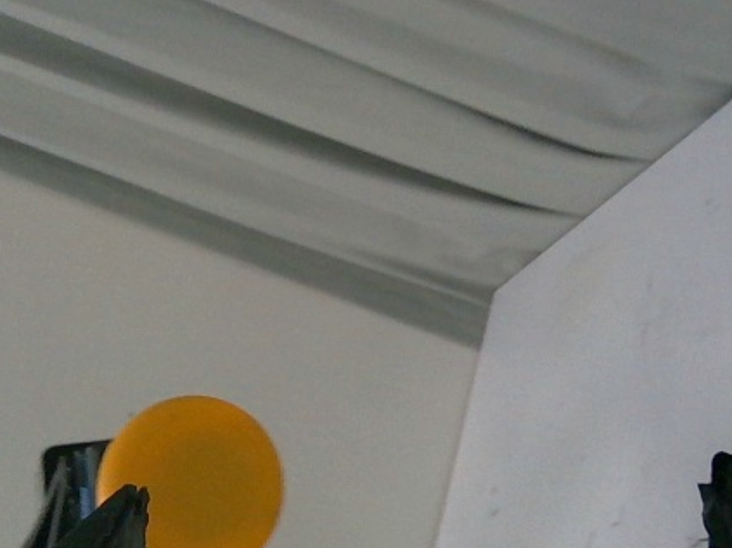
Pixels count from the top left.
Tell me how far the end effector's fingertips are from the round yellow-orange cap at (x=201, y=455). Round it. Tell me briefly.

The round yellow-orange cap at (x=201, y=455) lies roughly 6 cm from the fingertips.

